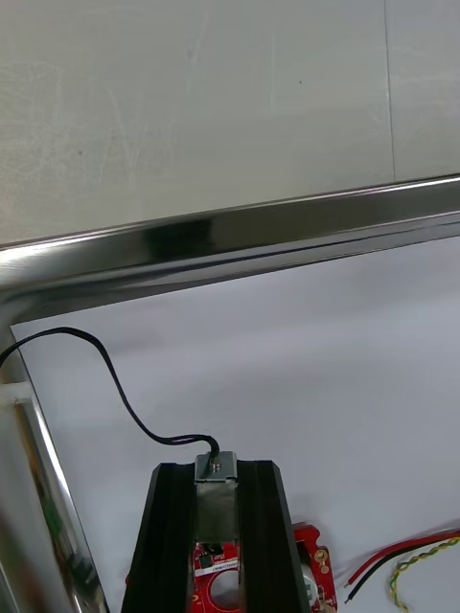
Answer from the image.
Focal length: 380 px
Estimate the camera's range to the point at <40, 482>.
0.142 m
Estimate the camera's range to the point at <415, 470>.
0.170 m
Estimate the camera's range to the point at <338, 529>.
0.173 m
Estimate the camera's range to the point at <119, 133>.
0.124 m
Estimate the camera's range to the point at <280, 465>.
0.160 m
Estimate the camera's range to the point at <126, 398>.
0.144 m
